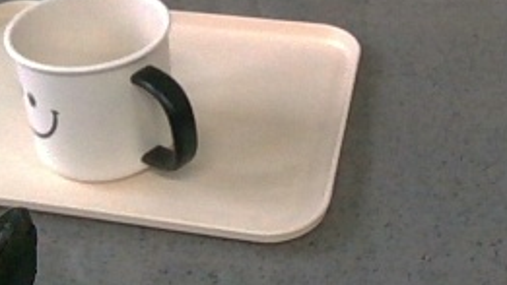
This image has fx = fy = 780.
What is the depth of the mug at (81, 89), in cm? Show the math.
Physical size ≈ 8.7 cm
Edge pixels: (24, 103), (170, 69)
Size in pixels = √((170 − 24)² + (103 − 69)²) = 150 px
Distance from the camera = focal length × physical size ÷ size in pixels = 780 × 8.7 ÷ 150 = 45.2 cm
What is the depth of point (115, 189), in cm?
46.0
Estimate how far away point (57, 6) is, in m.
0.481
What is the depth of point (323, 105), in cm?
53.3
